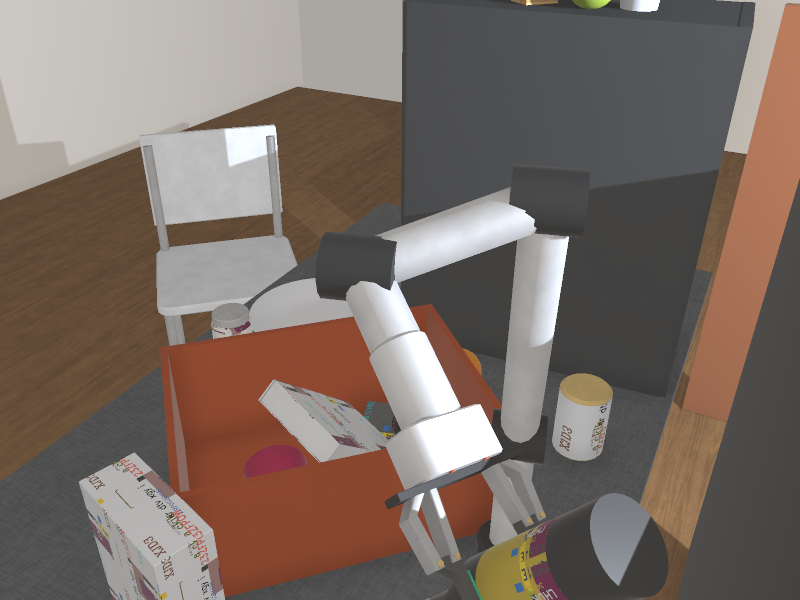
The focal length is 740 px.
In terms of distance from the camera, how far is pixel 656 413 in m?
1.18

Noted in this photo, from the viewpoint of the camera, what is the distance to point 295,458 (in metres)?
0.97

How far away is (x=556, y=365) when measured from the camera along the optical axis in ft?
4.14

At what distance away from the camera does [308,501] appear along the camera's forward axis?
84.1cm

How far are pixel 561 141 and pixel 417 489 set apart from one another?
2.336 feet

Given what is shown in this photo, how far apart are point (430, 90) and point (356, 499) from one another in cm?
61.6

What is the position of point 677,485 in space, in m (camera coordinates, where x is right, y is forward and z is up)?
(0.821, 2.187, -0.549)

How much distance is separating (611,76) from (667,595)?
1.40 meters

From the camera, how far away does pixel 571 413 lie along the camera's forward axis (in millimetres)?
1041

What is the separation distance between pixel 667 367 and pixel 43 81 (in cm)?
394.1

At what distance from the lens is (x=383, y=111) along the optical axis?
5.47m

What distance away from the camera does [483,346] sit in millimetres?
1305

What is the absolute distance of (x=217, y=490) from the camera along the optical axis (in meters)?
0.79

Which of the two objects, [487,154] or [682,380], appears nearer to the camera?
[487,154]

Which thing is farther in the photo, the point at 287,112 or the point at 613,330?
the point at 287,112

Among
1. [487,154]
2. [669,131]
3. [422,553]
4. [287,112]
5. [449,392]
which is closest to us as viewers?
[422,553]

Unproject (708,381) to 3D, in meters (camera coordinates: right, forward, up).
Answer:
(1.001, 2.399, -0.265)

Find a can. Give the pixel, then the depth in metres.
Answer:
(581, 416), 1.035 metres
